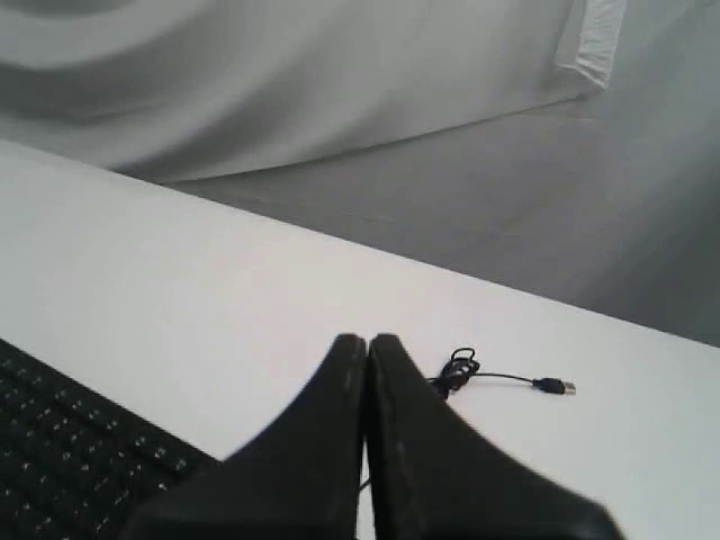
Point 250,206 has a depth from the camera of 1287 mm.
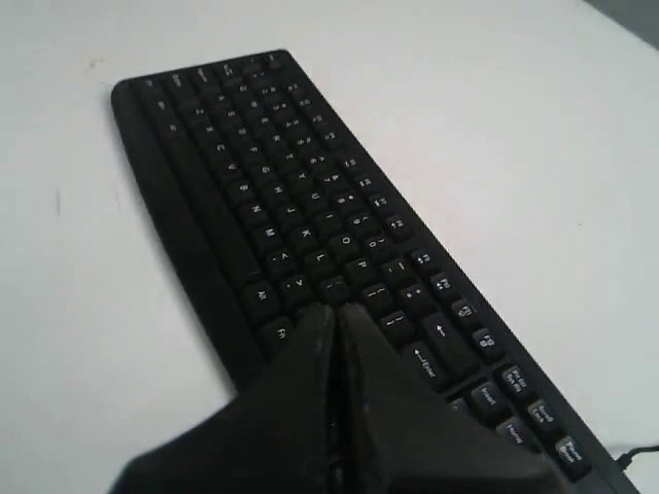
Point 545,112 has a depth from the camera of 455 mm.
